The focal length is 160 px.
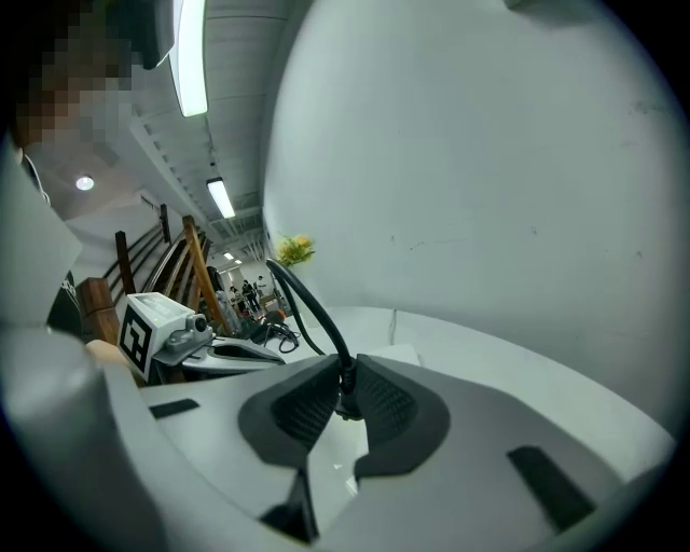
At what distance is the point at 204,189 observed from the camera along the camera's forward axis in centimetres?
191.2

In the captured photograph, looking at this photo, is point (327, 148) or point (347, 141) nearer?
point (347, 141)

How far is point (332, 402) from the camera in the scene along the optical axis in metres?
0.090

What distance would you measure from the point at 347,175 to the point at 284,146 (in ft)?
2.756

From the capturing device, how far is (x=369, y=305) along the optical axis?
0.672 m

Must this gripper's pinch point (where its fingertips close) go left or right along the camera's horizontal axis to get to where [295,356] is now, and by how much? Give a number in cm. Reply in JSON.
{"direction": "left", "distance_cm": 13.5}

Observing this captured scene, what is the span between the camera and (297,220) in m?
1.162

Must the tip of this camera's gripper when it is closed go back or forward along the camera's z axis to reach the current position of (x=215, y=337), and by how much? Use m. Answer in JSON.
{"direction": "forward", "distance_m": 0.074}

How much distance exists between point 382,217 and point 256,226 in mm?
3926

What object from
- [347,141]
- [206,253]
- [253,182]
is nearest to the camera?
[347,141]

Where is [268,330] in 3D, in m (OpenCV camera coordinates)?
(-0.294, 0.214, 0.573)

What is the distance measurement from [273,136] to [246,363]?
5.536 ft

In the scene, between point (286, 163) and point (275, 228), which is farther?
point (275, 228)

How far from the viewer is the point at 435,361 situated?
0.251 m

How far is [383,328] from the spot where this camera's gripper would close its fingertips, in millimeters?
352

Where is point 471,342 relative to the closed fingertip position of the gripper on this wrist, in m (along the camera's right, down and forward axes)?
(0.247, 0.076, 0.145)

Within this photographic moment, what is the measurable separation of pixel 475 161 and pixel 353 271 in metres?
0.563

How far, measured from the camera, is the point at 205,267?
212.6 centimetres

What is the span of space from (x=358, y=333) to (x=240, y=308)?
12.430 feet

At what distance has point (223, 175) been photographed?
1.862m

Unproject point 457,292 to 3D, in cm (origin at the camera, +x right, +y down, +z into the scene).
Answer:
(25.2, 4.0, 32.3)

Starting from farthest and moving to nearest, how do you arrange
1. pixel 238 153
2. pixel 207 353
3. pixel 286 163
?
pixel 238 153
pixel 286 163
pixel 207 353

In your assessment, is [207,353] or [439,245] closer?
[207,353]

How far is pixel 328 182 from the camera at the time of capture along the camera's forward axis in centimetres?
63.5

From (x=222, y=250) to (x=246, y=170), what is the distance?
222.4 centimetres

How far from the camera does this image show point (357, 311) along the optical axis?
0.602 meters

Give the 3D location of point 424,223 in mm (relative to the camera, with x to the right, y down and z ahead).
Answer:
(183, -119, 347)
